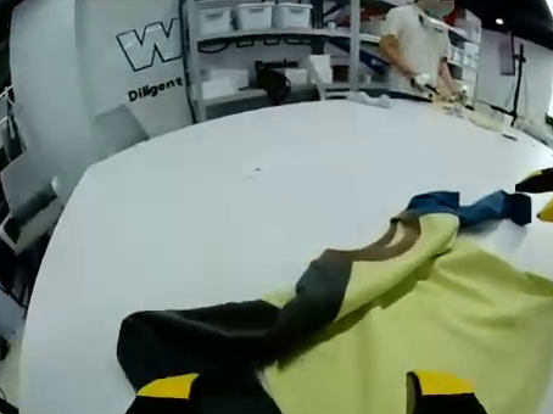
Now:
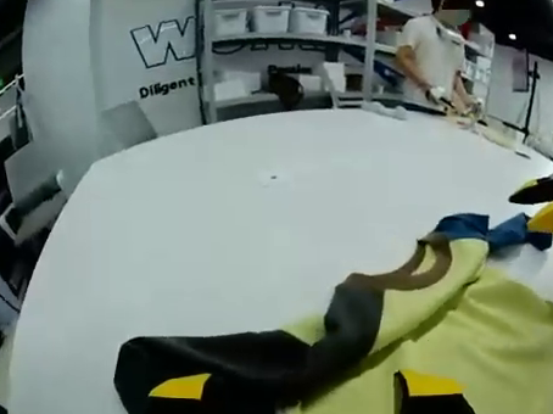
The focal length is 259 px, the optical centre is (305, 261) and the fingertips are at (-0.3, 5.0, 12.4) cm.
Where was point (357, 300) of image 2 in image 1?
[329, 272]
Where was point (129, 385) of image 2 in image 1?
[130, 356]
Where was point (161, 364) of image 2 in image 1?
[157, 334]
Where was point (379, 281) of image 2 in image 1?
[351, 256]
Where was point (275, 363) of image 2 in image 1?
[255, 328]
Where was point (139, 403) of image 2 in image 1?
[138, 371]
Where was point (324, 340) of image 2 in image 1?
[293, 304]
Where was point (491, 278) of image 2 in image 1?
[462, 250]
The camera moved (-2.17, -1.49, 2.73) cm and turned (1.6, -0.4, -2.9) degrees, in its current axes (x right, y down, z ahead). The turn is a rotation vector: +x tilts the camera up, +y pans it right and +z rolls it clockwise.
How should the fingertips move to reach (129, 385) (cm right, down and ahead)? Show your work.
In image 1: (130, 356)
Lens distortion: too large to triangulate
Depth by eye: about 14.7 cm
Right of the camera: about -13.5 cm
Down from the camera: about 9.5 cm
Offset = (right, down, depth) - fingertips = (-13.5, 9.5, 14.7) - (-0.3, 5.0, 12.4) = (-13.2, 4.5, 2.3) cm
Between the fingers? no
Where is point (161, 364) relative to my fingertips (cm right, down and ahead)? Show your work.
In image 1: (157, 334)
Lens distortion: too large to triangulate
Depth by eye: about 15.6 cm
Right of the camera: about -10.5 cm
Down from the camera: about 7.5 cm
Offset = (right, down, depth) - fingertips = (-10.5, 7.5, 15.6) - (-0.3, 5.0, 12.4) = (-10.2, 2.5, 3.2) cm
Between the fingers? no
